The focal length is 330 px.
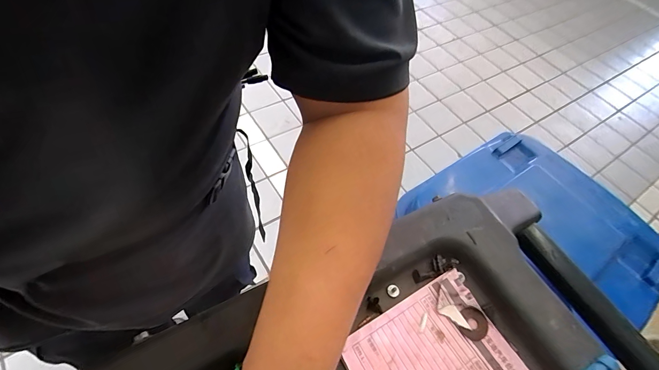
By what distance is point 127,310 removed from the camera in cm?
38.5

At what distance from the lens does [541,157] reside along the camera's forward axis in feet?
2.46

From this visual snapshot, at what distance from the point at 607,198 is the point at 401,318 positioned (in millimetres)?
667

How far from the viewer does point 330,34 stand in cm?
22.1

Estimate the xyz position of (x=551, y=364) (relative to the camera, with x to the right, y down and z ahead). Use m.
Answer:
(0.199, 0.161, 0.300)

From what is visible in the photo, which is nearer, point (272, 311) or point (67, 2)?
point (67, 2)

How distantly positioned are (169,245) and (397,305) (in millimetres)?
252

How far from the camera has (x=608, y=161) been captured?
6.387 ft

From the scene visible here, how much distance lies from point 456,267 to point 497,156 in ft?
1.72

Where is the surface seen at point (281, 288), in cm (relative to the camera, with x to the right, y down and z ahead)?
(-3.3, 7.1, 23.0)

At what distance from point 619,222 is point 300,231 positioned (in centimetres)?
74.7

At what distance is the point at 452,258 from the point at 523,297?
72 mm

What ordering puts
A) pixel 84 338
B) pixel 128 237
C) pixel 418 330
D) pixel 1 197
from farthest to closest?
pixel 84 338
pixel 418 330
pixel 128 237
pixel 1 197

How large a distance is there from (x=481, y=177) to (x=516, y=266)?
552 mm

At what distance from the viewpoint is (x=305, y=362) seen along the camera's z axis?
209 mm

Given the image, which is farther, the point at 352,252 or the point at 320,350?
the point at 352,252

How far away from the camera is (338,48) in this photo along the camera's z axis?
22.6cm

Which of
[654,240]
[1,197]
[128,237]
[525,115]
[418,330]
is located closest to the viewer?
[1,197]

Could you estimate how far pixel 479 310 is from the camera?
1.077 feet

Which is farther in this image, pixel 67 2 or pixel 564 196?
pixel 564 196

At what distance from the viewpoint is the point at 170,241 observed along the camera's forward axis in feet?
1.20

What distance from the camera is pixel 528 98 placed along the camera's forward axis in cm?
204.0

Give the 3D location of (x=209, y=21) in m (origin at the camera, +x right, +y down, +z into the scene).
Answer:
(-0.068, -0.093, 0.191)
